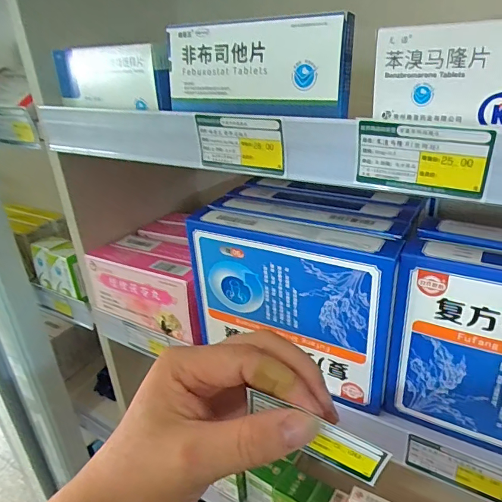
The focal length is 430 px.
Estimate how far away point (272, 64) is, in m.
0.294
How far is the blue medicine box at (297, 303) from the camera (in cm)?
35.6
